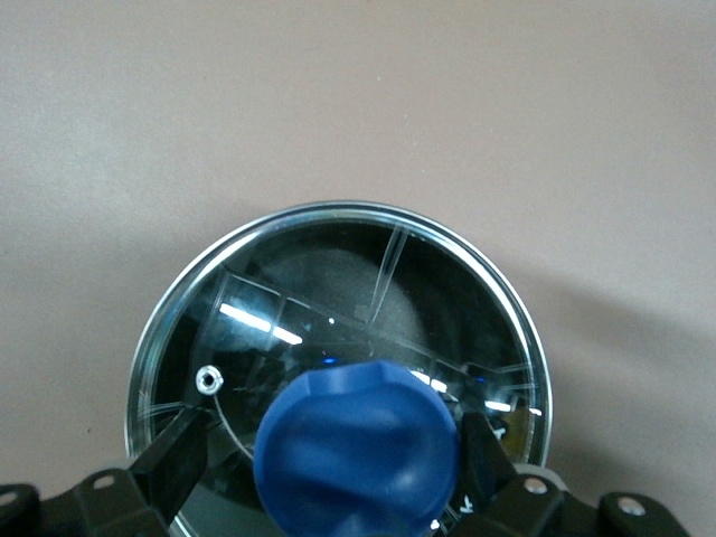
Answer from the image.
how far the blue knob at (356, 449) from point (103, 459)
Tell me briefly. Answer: The distance separating the blue knob at (356, 449) and point (103, 459) is roughly 19.3 centimeters.
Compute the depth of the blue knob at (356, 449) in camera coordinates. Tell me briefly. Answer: The blue knob at (356, 449) lies at roughly 13.1 centimeters from the camera.
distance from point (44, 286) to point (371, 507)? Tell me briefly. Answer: A string stretched from point (44, 286) to point (371, 507) would measure 22.7 centimeters.
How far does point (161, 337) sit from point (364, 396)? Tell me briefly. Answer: The straight-line distance between point (364, 396) and point (161, 337) is 9.2 centimeters.
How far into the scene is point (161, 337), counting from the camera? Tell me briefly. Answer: The camera is separated from point (161, 337) by 17.3 centimeters.
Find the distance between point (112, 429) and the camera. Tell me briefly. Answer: Seen from the camera, point (112, 429) lies at a depth of 24.6 centimeters.
